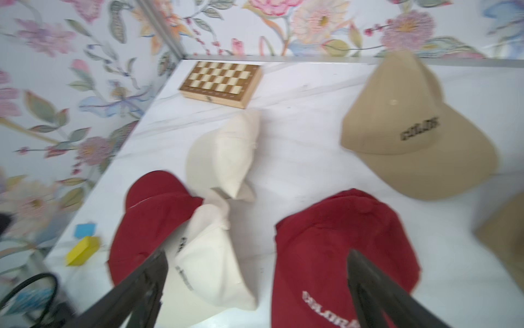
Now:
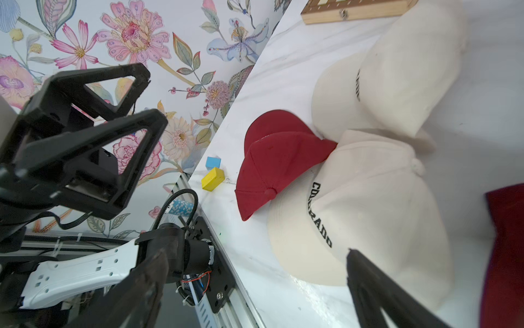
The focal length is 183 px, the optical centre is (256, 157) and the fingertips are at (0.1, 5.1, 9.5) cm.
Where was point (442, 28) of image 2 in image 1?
[243, 135]
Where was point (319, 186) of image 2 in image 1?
[186, 240]
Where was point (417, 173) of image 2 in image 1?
[223, 229]
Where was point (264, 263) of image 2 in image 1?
out of view
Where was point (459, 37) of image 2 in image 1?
[251, 140]
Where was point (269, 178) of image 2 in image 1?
[140, 244]
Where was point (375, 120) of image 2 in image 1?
[220, 185]
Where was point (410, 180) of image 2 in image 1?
[220, 234]
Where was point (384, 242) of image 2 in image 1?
[213, 278]
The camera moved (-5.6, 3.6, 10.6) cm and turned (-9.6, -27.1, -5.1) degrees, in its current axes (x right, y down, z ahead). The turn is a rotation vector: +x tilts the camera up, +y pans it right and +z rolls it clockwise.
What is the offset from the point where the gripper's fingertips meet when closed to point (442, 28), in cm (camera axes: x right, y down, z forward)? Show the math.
Match in image 1: (243, 135)
Lens distortion: small
Without the rotation = (243, 135) rotated by (9.6, 27.1, 5.1) degrees = (339, 102)
Shift in x = 339 - 442 = -103 px
Pixels from centre = 339 - 256 = 83 px
Depth = (focal length * move right - pixels from centre * move ahead) / shift = (183 * (-5.6) - 83 * 10.6) / (-103) = (-1024.8 - 879.8) / (-103) = -1904.6 / (-103) = 18.5 cm
Right of the camera ≈ 18.9 cm
Down from the camera ≈ -12.1 cm
Offset = (right, down, depth) - fingertips = (18.9, -12.1, 18.5) - (0.1, 5.1, 9.5) = (18.8, -17.2, 9.0) cm
Between the fingers? no
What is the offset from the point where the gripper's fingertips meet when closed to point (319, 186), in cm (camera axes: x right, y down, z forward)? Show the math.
Match in image 1: (186, 240)
Lens distortion: small
Without the rotation = (186, 240) rotated by (9.6, 27.1, 5.1) degrees = (272, 199)
Shift in x = 272 - 319 = -47 px
Pixels from centre = 272 - 256 = 16 px
Depth = (focal length * move right - pixels from centre * move ahead) / shift = (183 * (-5.6) - 16 * 10.6) / (-47) = (-1024.8 - 169.6) / (-47) = -1194.4 / (-47) = 25.4 cm
Right of the camera ≈ 8.8 cm
Down from the camera ≈ 3.8 cm
Offset = (right, down, depth) - fingertips = (8.8, 3.8, 25.4) - (0.1, 5.1, 9.5) = (8.7, -1.3, 15.9) cm
Between the fingers? no
